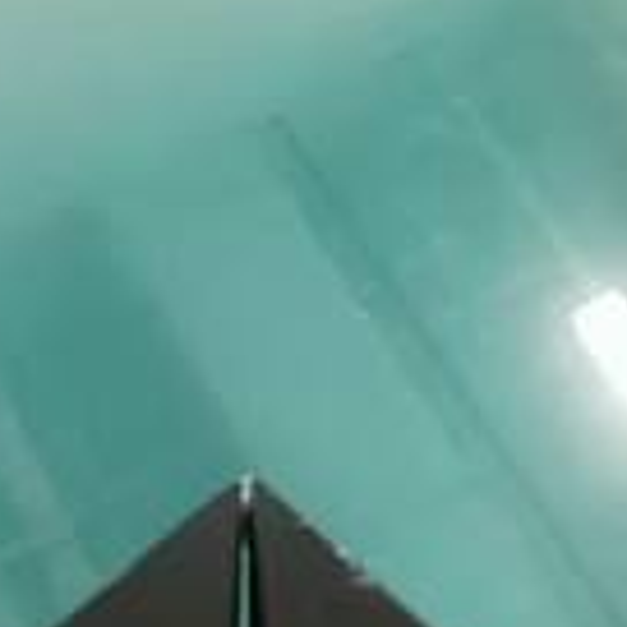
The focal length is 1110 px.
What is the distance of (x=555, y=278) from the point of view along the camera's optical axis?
1.978 ft

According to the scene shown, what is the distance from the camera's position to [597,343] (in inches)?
23.23

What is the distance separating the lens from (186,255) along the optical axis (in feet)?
1.842

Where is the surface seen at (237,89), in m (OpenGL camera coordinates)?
(-0.042, 0.123, -0.612)

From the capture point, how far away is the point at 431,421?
21.62 inches

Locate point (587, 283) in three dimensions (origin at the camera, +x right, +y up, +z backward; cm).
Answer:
(14.8, 1.6, -60.6)

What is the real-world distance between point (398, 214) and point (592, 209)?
0.367 ft

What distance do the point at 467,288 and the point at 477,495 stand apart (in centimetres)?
11.4

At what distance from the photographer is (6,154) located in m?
0.563

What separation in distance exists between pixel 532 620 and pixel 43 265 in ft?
0.949

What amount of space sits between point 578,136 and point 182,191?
23.6 cm

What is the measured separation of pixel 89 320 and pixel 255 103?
15.9 centimetres

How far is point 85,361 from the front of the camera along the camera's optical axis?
528mm

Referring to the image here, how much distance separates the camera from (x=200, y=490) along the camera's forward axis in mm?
508

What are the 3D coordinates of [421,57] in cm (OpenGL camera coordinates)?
(6.3, 14.9, -65.1)

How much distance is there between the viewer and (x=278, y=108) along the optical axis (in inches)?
24.13

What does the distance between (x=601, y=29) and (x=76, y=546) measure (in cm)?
44.6

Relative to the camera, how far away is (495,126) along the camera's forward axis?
640 millimetres
